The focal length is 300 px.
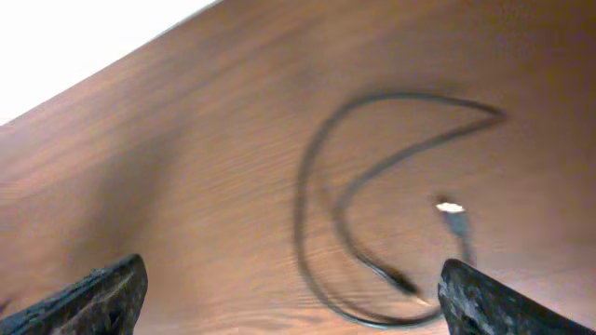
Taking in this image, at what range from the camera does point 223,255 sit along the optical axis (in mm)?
369

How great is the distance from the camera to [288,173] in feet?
1.15

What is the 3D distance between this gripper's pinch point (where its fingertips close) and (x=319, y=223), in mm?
241

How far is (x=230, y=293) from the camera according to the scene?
0.36 m

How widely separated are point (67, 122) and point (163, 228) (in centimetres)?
27.0

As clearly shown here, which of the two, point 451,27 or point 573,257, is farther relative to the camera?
point 451,27

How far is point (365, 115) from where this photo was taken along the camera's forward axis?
1.078 feet

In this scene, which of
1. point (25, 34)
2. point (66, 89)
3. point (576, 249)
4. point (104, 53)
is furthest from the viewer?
point (66, 89)

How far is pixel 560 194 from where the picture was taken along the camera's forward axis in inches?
10.32

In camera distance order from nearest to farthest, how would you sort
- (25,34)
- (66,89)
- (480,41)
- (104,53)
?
(480,41) < (25,34) < (104,53) < (66,89)

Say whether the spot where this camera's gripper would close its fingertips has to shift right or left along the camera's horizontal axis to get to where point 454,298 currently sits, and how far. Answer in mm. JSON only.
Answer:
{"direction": "right", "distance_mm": 46}

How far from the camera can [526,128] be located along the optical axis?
0.905 ft

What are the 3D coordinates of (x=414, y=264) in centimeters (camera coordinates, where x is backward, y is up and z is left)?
(-29.5, -9.7, -11.7)

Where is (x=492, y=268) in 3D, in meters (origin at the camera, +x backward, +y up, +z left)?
(-0.273, -0.093, -0.179)

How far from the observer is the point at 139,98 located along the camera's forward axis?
446mm

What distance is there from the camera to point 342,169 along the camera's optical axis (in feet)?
1.08

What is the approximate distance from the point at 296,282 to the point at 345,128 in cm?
17.8

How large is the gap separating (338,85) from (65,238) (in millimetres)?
473

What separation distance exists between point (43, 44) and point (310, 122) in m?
0.38

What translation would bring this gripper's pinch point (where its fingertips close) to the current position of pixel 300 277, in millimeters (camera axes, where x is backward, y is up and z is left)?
(-238, -88, -5)

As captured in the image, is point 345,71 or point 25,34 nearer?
point 345,71

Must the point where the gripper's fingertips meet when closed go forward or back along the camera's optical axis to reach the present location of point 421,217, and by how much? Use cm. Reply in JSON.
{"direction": "forward", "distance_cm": 20.3}

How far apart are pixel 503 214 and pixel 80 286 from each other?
1.036ft

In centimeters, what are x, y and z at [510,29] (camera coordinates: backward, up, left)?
(-29.0, 13.3, -20.8)

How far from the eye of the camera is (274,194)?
0.35 m

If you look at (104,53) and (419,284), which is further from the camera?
(104,53)

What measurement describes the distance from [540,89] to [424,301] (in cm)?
22.6
